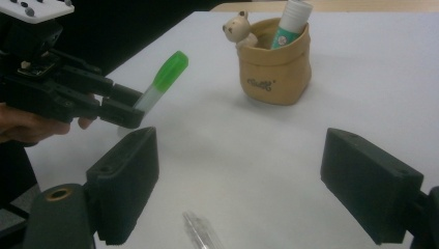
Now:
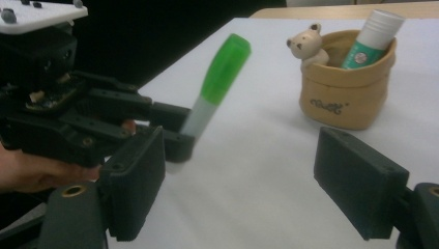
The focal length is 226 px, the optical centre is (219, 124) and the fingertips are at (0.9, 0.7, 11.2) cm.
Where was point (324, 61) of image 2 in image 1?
[253, 44]
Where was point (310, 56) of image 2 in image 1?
[241, 39]
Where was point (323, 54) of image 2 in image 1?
[252, 37]
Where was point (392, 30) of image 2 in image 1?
[304, 16]
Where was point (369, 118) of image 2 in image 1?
[294, 94]
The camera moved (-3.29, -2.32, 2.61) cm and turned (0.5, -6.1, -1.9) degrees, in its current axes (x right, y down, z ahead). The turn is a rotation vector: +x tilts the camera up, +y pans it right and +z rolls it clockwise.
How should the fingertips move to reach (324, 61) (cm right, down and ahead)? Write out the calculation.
In image 1: (253, 44)
Lens distortion: small
Without the rotation = (253, 44) rotated by (-0.5, 6.1, 1.9) degrees = (281, 46)
Shift in x = 281 − 324 = -43 px
Pixels from centre = 281 − 219 = 62 px
Depth = (focal length × move right − pixels from centre × move ahead) / shift = (226 × (-3.29) − 62 × 2.61) / (-43) = (-743.54 − 161.82) / (-43) = -905.36 / (-43) = 21.1 cm
Right of the camera = (x − centre x) × depth / focal length = (324 − 219) × 21.1 / 226 = 9.8 cm
Down from the camera = (y − centre y) × depth / focal length = (61 − 124) × 21.1 / 226 = -5.9 cm
Offset = (right, down, depth) − fingertips = (9.8, -5.9, 21.1) − (0.9, 0.7, 11.2) = (8.9, -6.6, 9.9) cm
Between the fingers? no
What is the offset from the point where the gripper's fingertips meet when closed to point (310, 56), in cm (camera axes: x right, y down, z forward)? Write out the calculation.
In image 1: (241, 39)
Lens distortion: small
Without the rotation = (241, 39) rotated by (-0.5, 6.1, 1.9) degrees = (268, 41)
Shift in x = 268 − 310 = -42 px
Pixels from centre = 268 − 219 = 49 px
Depth = (focal length × move right − pixels from centre × move ahead) / shift = (226 × (-3.29) − 49 × 2.61) / (-42) = (-743.54 − 127.89) / (-42) = -871.43 / (-42) = 20.7 cm
Right of the camera = (x − centre x) × depth / focal length = (310 − 219) × 20.7 / 226 = 8.3 cm
Down from the camera = (y − centre y) × depth / focal length = (56 − 124) × 20.7 / 226 = -6.2 cm
Offset = (right, down, depth) − fingertips = (8.3, -6.2, 20.7) − (0.9, 0.7, 11.2) = (7.4, -6.9, 9.5) cm
Between the fingers? no
